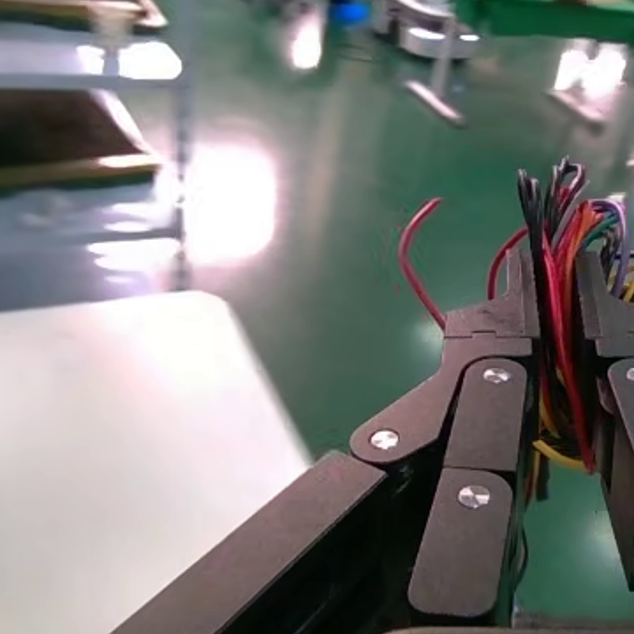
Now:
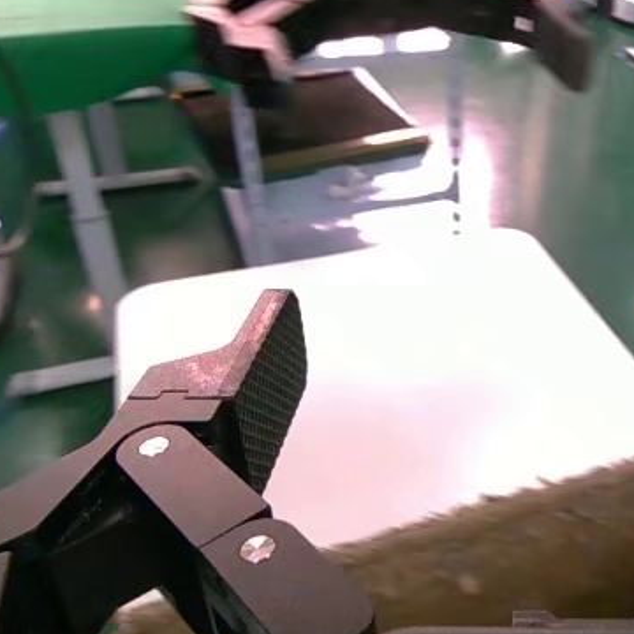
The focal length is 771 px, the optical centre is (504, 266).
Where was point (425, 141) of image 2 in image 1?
[154, 170]
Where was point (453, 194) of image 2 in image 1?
[176, 232]
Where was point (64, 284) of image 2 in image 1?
out of view
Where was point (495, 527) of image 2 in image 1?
out of view
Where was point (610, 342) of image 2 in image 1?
[279, 429]
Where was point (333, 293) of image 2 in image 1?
out of view
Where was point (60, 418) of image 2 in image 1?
out of view
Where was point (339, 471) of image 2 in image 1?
out of view
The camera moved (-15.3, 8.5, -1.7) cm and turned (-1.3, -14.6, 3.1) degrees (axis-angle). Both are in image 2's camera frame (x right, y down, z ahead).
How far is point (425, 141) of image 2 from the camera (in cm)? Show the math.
In image 1: (154, 170)
Lens distortion: small
With the camera's turn undone = (154, 170) rotated by (1.3, 14.6, -3.1) degrees = (365, 173)
Disparity in x = 365 - 425 = -60 px
Pixels from centre = 365 - 504 = -139 px
Depth = (focal length × move right - pixels from centre × move ahead) / disparity = (771 × (-15.3) - (-139) × (-1.7)) / (-60) = (-11796.3 - 236.3) / (-60) = -12032.6 / (-60) = 200.5 cm
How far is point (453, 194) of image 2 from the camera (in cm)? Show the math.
In image 1: (176, 232)
Lens distortion: small
With the camera's turn undone = (176, 232) rotated by (1.3, 14.6, -3.1) degrees = (388, 229)
Disparity in x = 388 - 453 = -65 px
Pixels from centre = 388 - 504 = -116 px
Depth = (focal length × move right - pixels from centre × move ahead) / disparity = (771 × (-15.3) - (-116) × (-1.7)) / (-65) = (-11796.3 - 197.2) / (-65) = -11993.5 / (-65) = 184.5 cm
